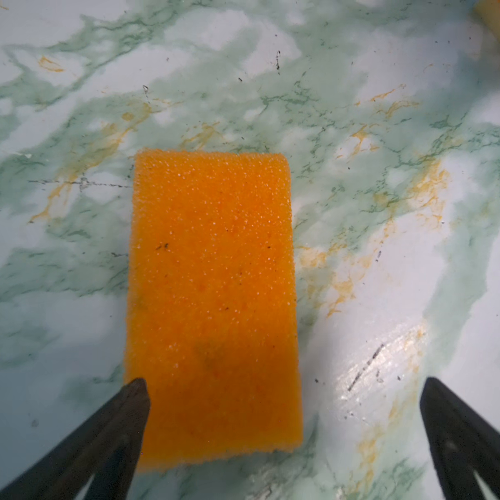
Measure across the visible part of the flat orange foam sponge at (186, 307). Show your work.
Actual span ≈ 6.8 cm
Opposite edges: (127, 311), (295, 302)
Apparent span = √((295 − 127)² + (311 − 302)²) = 168 px
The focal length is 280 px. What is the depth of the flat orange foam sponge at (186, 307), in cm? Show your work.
Depth = focal length × actual span / apparent span = 280 × 6.8 / 168 = 11.3 cm
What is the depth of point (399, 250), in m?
0.15
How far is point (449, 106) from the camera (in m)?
0.18
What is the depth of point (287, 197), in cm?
12.9
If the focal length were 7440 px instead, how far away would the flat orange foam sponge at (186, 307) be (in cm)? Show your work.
Depth = focal length × actual span / apparent span = 7440 × 6.8 / 168 = 301.1 cm
